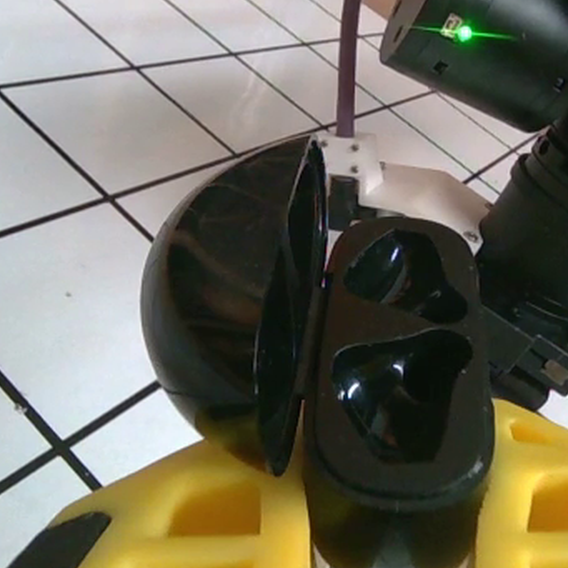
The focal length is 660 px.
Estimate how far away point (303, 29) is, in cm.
63.9
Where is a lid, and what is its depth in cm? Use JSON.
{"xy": [232, 279], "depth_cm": 6.9}
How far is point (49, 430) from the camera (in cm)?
23.5
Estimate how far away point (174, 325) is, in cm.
6.8
